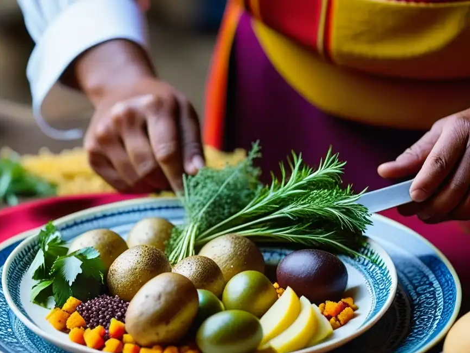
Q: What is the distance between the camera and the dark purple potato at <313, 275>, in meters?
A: 0.714 m
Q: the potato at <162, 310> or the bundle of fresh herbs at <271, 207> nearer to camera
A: The potato
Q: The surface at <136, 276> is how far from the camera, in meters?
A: 0.705 m
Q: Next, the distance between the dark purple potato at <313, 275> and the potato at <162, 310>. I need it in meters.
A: 0.129 m
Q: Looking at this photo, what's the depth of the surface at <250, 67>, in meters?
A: 1.160 m
